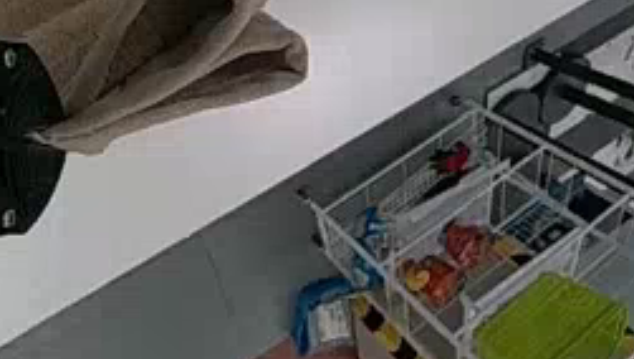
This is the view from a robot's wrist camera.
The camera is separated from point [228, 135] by 0.48 m.
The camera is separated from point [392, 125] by 1.94 m.
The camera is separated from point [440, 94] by 2.00 m.
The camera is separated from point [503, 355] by 1.45 m.
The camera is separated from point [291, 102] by 0.50 m.
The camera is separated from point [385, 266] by 1.61 m.
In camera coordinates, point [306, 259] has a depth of 2.09 m.
